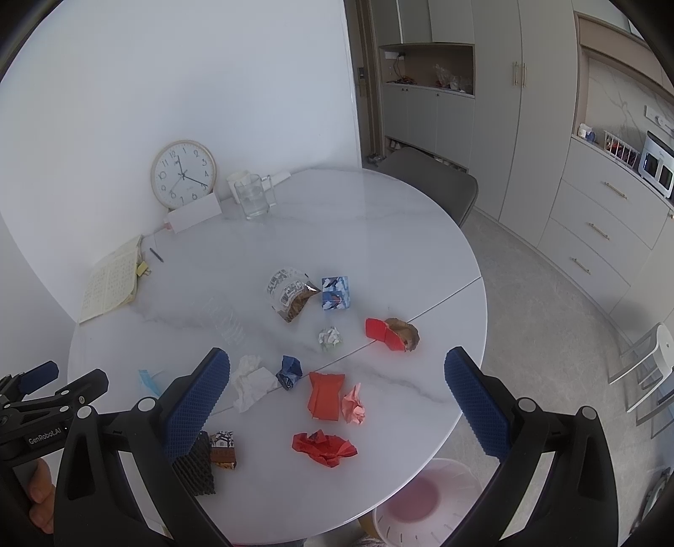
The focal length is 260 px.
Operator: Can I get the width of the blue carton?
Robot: ~0.049 m
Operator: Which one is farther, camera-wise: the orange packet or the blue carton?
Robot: the blue carton
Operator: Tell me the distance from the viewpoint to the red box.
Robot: ~0.403 m
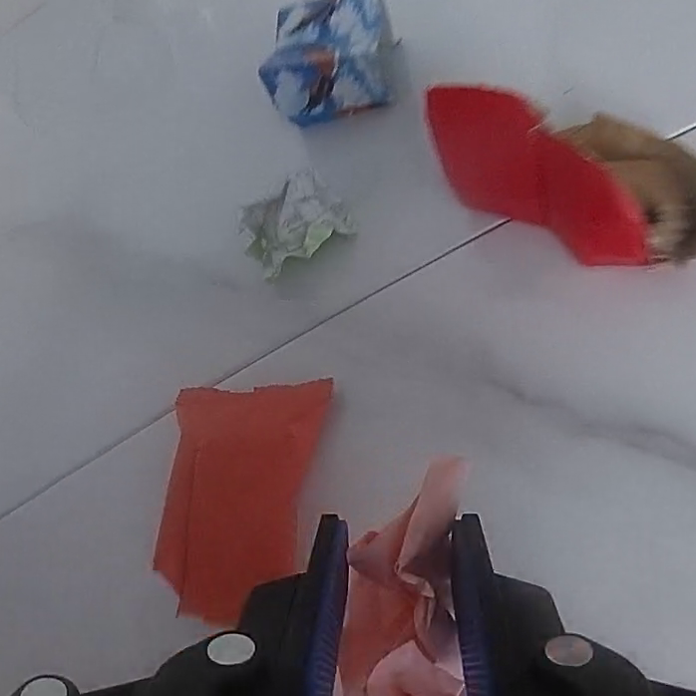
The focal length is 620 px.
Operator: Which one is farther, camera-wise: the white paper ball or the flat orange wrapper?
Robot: the white paper ball
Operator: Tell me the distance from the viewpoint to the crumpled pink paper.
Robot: ~0.114 m
